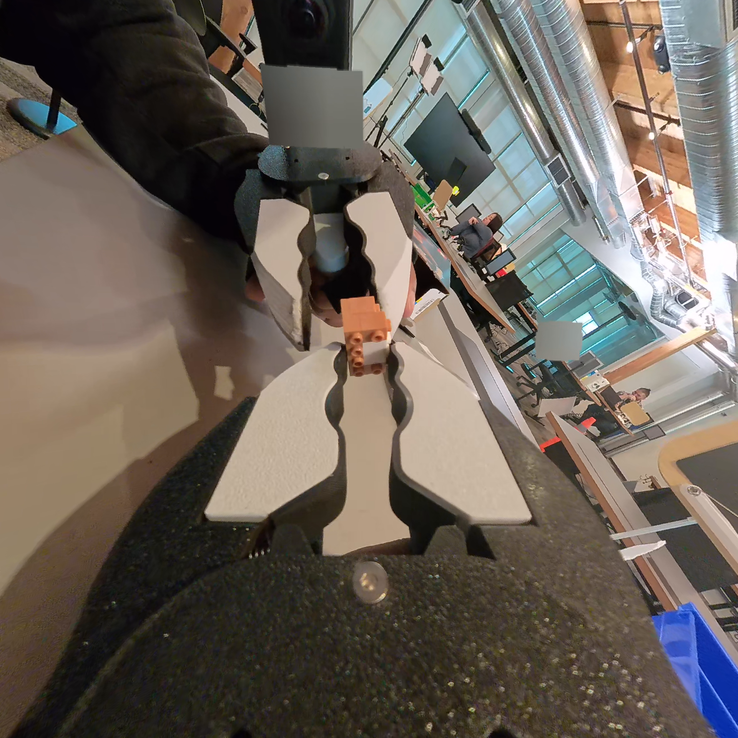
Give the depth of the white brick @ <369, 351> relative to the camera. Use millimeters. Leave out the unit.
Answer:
122
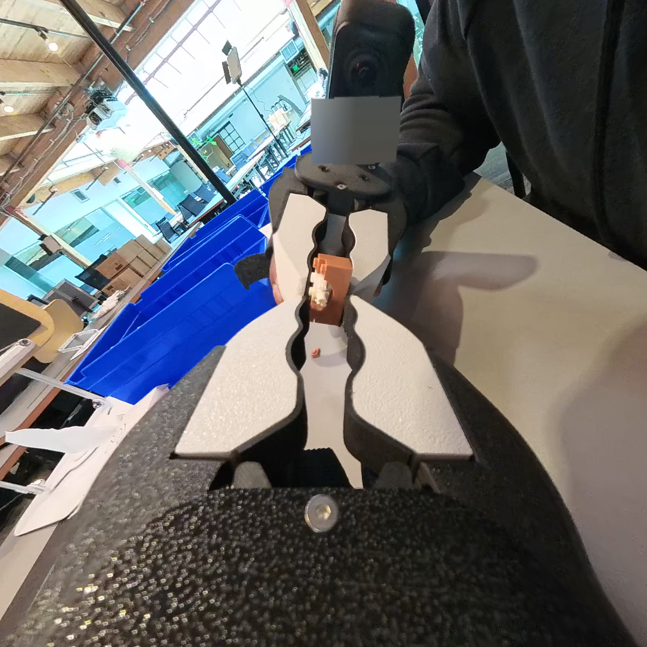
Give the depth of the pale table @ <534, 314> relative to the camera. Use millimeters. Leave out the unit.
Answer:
185
